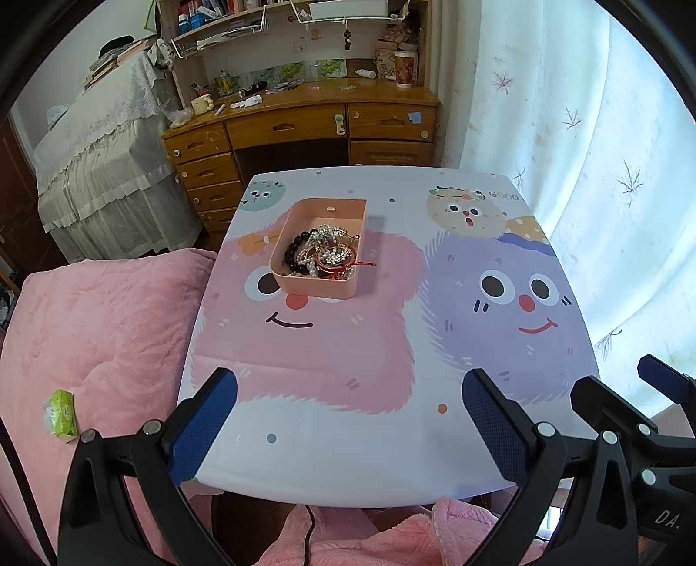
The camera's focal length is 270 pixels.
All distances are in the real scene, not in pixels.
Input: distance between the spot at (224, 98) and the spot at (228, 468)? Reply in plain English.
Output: Best guess: 1.523 m.
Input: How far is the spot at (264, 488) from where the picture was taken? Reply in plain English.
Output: Estimated at 0.252 m.
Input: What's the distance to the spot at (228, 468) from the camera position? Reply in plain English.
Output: Roughly 0.265 m.
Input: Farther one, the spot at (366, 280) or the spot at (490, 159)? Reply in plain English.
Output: the spot at (490, 159)
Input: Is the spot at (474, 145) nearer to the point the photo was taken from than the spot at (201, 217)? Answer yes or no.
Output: Yes
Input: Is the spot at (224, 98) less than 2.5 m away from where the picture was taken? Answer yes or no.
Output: Yes
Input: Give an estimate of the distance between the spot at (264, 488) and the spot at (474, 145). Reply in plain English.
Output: The distance is about 0.846 m.
